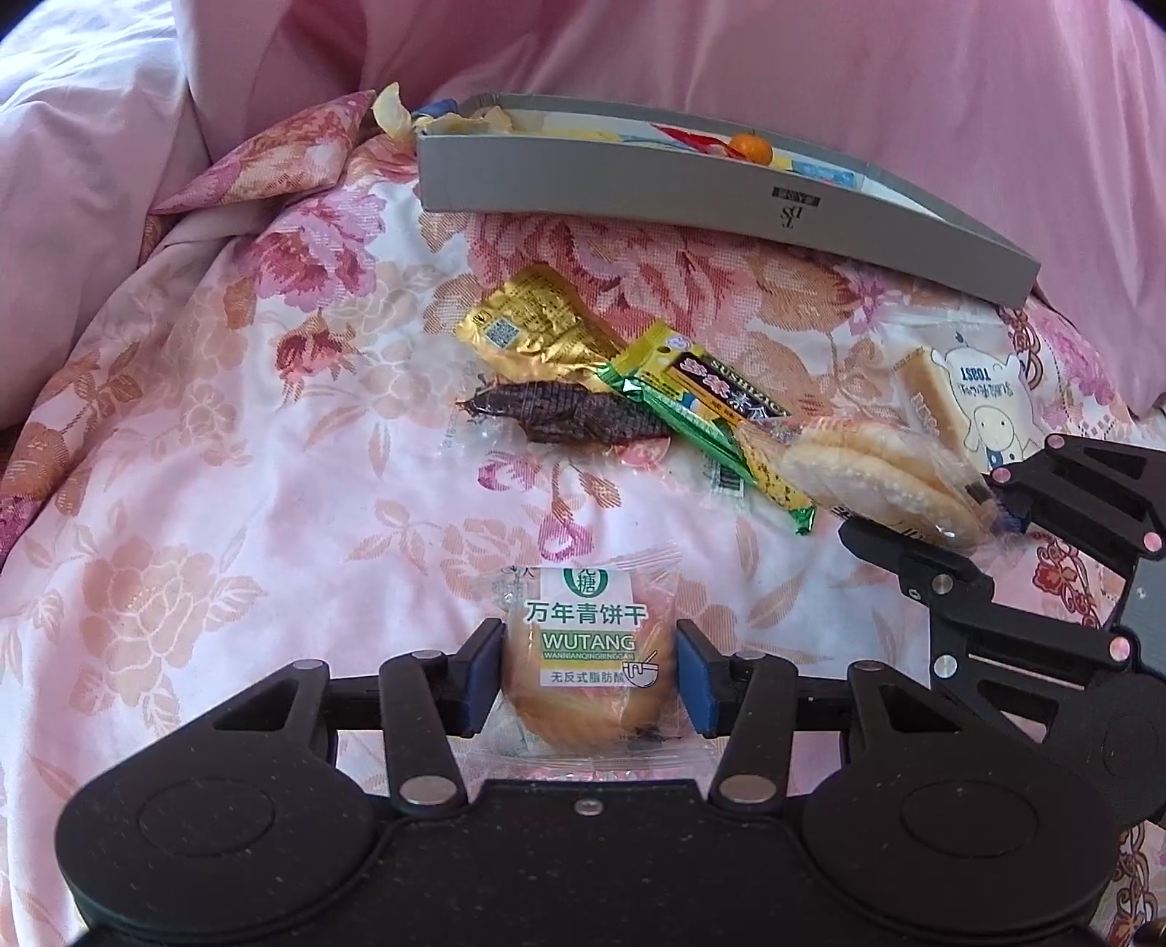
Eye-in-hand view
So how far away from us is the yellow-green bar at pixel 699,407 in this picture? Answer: about 21.5 cm
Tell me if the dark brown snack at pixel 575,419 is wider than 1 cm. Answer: yes
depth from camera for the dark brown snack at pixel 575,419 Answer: about 21.4 cm
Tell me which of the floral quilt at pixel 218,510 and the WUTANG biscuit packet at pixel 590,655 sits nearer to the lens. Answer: the WUTANG biscuit packet
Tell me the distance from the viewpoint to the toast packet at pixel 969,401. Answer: about 22.3 cm
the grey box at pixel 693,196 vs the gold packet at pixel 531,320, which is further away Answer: the gold packet
